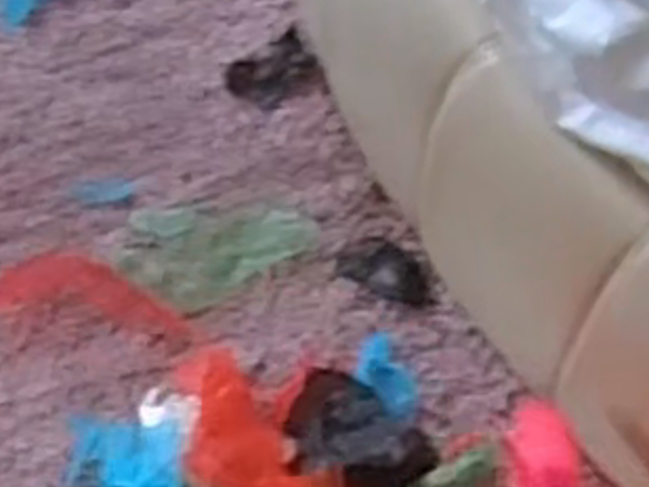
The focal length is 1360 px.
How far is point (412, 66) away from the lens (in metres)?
1.111

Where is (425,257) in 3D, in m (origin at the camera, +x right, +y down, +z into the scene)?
(0.093, 0.013, 1.296)

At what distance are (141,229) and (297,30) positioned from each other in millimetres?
266

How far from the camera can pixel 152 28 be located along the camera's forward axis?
1.418m

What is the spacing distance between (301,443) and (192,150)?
0.328 meters

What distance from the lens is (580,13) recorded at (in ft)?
3.063

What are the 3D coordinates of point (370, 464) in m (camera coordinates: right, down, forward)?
(0.039, 0.192, 1.192)

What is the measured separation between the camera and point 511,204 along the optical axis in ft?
3.574

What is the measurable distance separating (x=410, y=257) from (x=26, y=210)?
378 millimetres

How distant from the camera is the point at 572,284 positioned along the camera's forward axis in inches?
42.66

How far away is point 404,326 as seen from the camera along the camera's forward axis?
1.276m

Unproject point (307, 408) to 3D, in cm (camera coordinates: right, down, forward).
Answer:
(-1.6, 14.8, 123.1)

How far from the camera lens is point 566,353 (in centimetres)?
112.3

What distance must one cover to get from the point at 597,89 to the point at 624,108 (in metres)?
0.026

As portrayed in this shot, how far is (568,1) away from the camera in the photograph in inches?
37.20

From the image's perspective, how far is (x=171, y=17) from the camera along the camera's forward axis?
142.0cm

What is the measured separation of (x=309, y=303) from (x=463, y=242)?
175 millimetres
